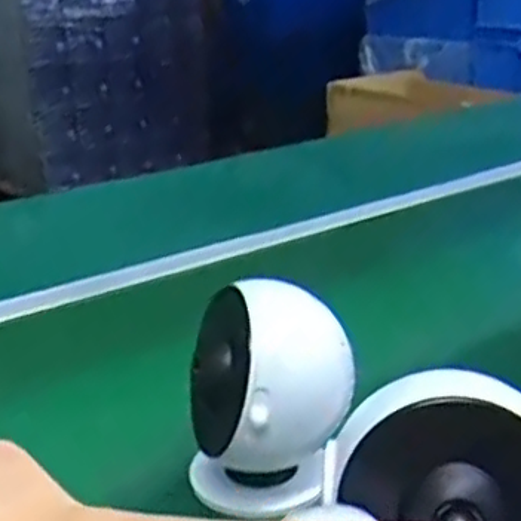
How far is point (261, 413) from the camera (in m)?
0.447
